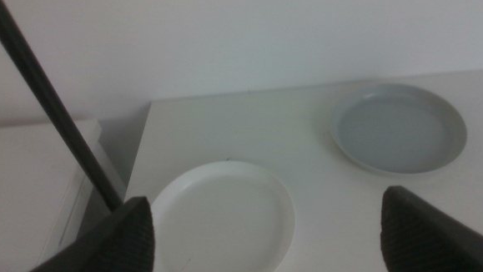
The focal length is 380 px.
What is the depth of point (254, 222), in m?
0.47
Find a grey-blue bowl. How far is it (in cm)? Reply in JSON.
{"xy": [399, 128], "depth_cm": 56.4}
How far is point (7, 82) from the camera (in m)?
0.64
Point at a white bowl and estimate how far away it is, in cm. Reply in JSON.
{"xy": [221, 217], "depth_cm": 48.4}
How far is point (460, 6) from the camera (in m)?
0.56
